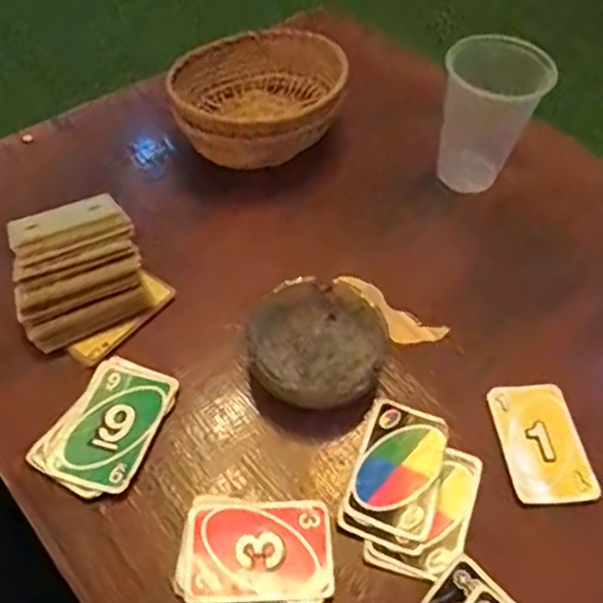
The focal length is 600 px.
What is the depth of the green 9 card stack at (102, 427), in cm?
39.4
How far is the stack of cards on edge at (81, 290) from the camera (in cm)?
46.0
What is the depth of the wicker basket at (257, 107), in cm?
56.1
